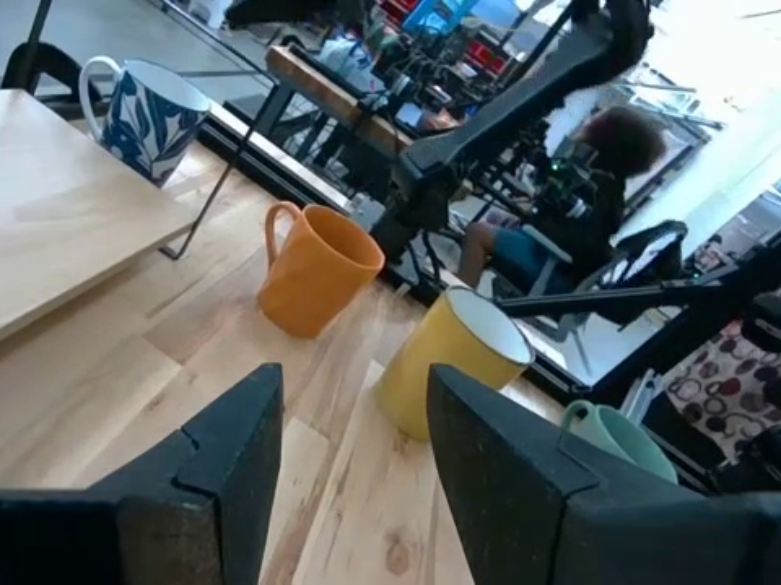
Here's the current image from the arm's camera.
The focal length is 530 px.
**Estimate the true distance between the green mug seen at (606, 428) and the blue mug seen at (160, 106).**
Around 20.4 in.

